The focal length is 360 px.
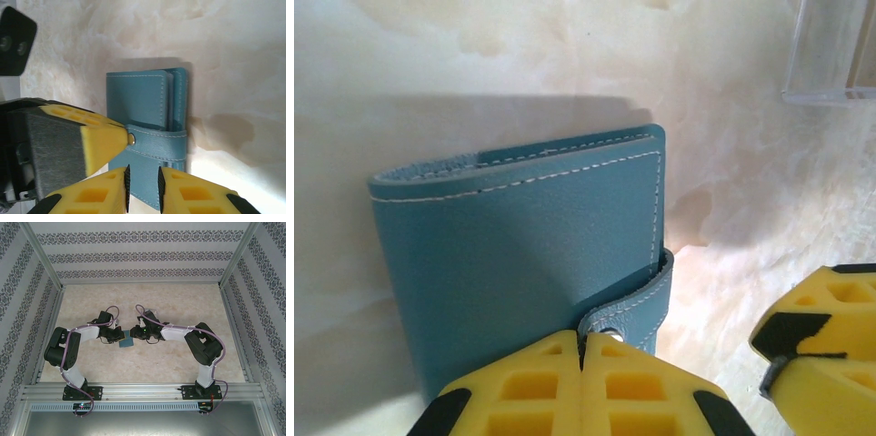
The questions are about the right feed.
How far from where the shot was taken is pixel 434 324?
0.234 feet

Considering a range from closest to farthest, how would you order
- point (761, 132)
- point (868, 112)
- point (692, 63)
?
point (692, 63) → point (761, 132) → point (868, 112)

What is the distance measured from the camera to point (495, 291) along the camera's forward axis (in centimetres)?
7.6

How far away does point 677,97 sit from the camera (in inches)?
4.63

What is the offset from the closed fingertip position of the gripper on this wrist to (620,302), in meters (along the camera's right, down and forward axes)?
(0.010, -0.012, 0.003)

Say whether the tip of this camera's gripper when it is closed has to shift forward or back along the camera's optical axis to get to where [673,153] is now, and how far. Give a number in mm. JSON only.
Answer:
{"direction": "forward", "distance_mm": 30}

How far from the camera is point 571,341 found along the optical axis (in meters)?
0.084

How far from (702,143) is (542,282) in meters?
0.086

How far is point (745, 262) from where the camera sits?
0.612 ft

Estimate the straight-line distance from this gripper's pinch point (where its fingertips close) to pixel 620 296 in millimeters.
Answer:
18

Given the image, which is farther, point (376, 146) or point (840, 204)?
point (840, 204)

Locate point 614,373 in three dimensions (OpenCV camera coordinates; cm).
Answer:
(0.7, 3.0, 7.0)

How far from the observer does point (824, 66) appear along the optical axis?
0.559 feet

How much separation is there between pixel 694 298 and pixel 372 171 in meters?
0.140

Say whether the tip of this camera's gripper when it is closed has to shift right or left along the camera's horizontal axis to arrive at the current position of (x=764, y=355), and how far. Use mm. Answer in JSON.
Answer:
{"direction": "right", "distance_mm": 56}

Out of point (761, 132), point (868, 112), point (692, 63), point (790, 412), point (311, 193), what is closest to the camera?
point (311, 193)

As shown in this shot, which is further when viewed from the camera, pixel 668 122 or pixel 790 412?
pixel 668 122

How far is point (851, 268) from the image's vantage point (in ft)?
0.388

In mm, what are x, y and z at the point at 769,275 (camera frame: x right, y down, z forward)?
(113, 33, 212)

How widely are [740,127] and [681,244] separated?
0.055 meters

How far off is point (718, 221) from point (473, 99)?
0.119 metres

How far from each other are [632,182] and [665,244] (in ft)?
0.166

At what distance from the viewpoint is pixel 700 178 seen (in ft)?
0.455

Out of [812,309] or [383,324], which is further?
[812,309]

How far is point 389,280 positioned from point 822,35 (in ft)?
0.684

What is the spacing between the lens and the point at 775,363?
0.091 meters

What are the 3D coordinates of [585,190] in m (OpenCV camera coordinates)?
(0.002, -0.007, 0.084)
